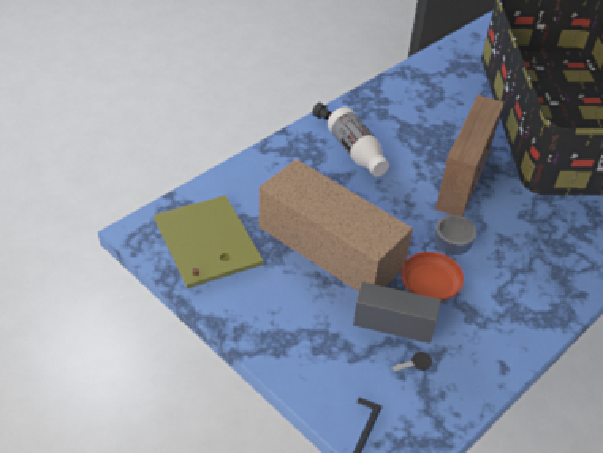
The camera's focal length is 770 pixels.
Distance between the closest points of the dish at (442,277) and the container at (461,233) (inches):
0.7 inches
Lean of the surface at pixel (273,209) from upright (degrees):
0 degrees
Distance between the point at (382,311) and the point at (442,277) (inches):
5.4 inches
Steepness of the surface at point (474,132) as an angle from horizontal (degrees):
0 degrees
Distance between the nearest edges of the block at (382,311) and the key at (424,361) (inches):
0.7 inches
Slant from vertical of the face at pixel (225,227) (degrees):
90 degrees
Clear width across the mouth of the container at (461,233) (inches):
1.9 inches
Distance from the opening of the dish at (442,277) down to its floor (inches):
0.6 inches
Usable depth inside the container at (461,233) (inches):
0.7 inches
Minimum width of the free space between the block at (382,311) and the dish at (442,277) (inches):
1.0 inches
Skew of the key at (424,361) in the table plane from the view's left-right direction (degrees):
35 degrees
